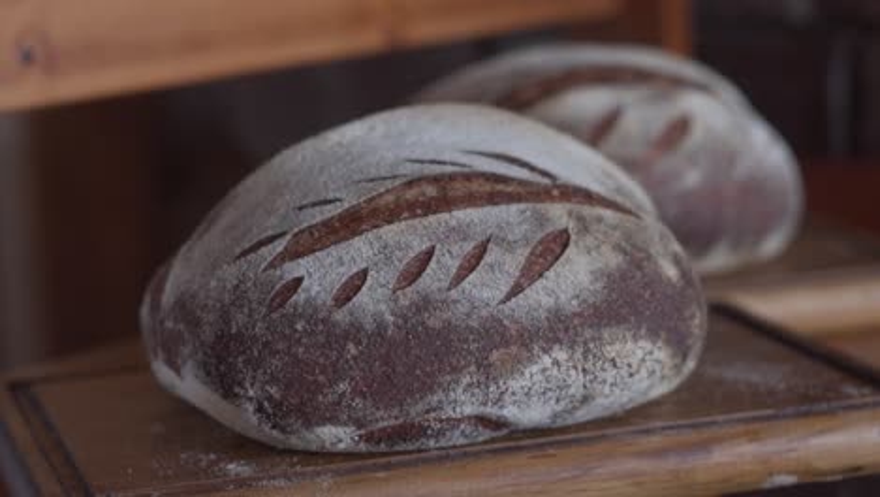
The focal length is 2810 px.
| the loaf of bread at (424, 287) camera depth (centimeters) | 121 |
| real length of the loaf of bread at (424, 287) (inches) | 9 |
